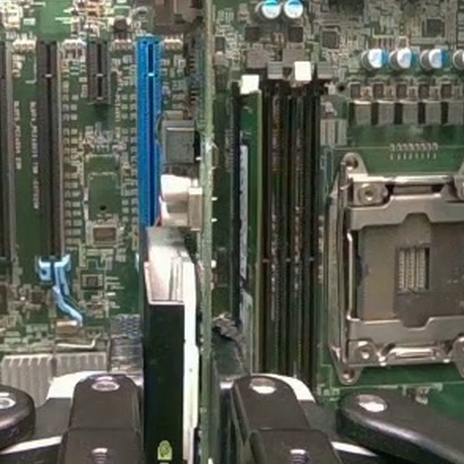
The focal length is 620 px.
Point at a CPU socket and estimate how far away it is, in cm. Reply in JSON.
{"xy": [409, 256], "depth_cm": 27.0}
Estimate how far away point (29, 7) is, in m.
0.255
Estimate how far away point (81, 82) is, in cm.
25.8
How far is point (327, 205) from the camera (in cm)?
26.6
